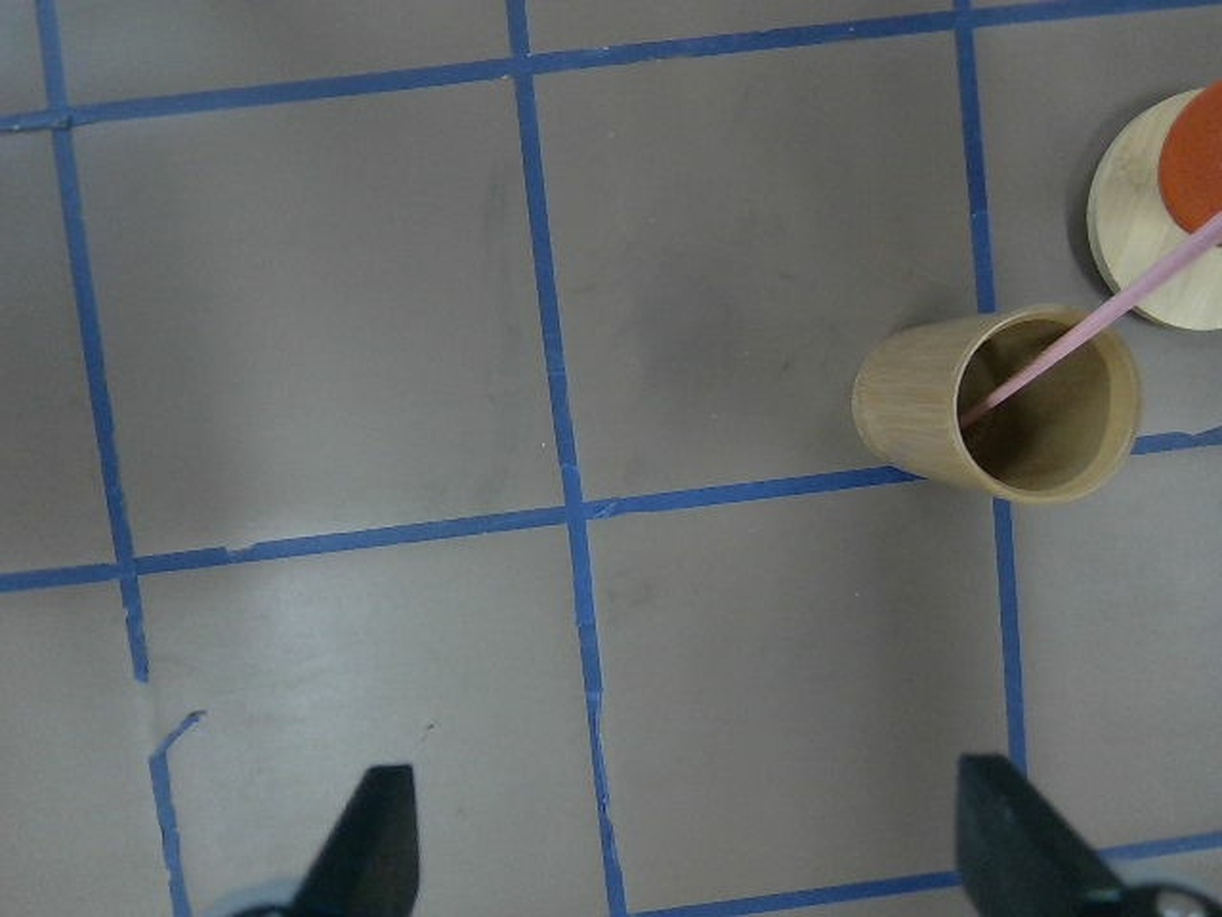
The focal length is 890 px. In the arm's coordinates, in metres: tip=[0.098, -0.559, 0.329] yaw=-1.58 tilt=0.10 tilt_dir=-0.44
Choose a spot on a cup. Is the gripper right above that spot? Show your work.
Cup: at (1045, 447)
Going straight down, the gripper lands at: (614, 553)
Gap right in the picture ~ 0.200 m
Gap up in the picture ~ 0.053 m
Picture right, in the arm's axes = (cos(yaw), sin(yaw)) = (cos(-1.58), sin(-1.58)) = (-0.009, -1.000)
Picture up, in the arm's axes = (-sin(yaw), cos(yaw)) = (1.000, -0.009)
Move = gap right * picture right + gap up * picture up = 0.200 * (-0.009, -1.000) + 0.053 * (1.000, -0.009) = (0.051, -0.200) m
Target = tip + move = (0.098, -0.559) + (0.051, -0.200) = (0.149, -0.759) m
Length of the move = sqrt(0.051**2 + (-0.200)**2) = 0.206 m
Lined up (within 0.02 m)? 0.206 >= 0.02, so no
